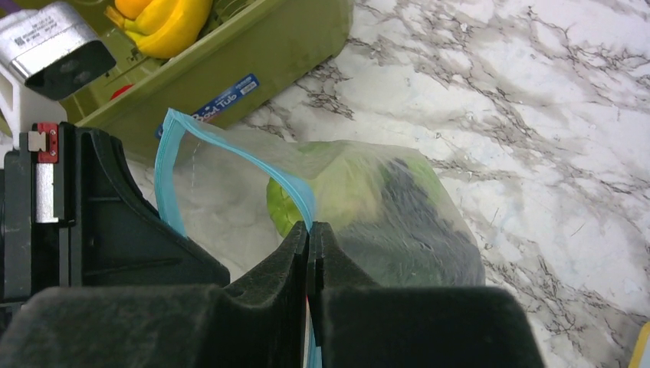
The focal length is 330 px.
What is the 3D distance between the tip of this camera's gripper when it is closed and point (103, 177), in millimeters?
123

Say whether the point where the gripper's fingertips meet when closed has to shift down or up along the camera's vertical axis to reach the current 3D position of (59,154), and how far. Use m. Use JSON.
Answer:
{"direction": "up", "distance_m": 0.034}

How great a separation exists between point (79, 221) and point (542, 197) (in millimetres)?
410

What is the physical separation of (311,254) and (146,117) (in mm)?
266

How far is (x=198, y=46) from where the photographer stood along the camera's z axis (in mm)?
268

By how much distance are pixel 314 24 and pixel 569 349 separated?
415 mm

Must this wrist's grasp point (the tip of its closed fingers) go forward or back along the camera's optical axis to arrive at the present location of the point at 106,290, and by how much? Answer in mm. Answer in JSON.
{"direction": "back", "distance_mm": 115}

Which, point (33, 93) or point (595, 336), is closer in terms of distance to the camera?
point (33, 93)

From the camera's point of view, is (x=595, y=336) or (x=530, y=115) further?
(x=530, y=115)

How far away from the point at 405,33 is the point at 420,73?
62 millimetres

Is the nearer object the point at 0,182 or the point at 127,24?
the point at 0,182

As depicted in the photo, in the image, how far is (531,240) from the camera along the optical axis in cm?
35.3

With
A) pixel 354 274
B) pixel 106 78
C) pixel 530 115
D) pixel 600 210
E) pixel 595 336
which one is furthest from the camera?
pixel 106 78

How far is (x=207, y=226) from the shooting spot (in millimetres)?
410

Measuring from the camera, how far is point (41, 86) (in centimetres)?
16.8

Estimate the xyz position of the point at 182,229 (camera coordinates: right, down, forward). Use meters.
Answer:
(-0.095, 0.028, 0.217)

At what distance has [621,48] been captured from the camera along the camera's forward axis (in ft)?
1.263

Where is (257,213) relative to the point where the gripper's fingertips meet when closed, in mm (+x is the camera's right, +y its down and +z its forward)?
(-79, 15, 256)

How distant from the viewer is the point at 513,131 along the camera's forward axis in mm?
381

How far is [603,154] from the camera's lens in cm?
36.1

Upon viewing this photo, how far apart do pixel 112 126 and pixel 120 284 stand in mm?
163

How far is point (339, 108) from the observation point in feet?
1.379

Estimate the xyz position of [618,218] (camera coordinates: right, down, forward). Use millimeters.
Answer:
(306, 34, 345)

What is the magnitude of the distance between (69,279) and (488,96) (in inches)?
16.74

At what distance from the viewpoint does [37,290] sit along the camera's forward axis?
155 mm

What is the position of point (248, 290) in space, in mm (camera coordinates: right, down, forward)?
(-17, 23, 74)

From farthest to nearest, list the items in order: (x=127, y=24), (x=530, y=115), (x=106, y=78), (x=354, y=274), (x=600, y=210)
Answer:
(x=106, y=78) → (x=127, y=24) → (x=530, y=115) → (x=600, y=210) → (x=354, y=274)
